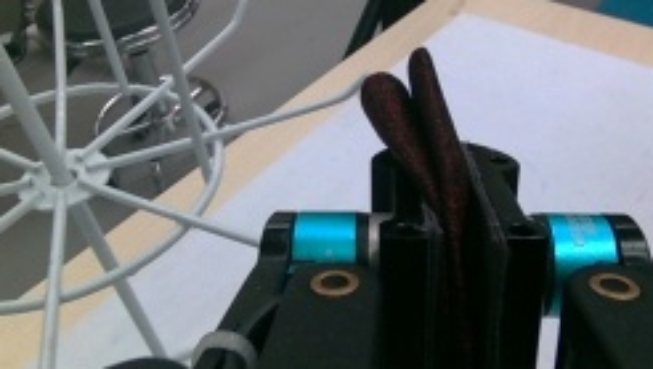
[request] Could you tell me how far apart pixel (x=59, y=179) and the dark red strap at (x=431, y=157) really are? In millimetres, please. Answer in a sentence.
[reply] It comes to 138 millimetres.
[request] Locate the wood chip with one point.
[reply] I can't tell, because I don't see any wood chip.
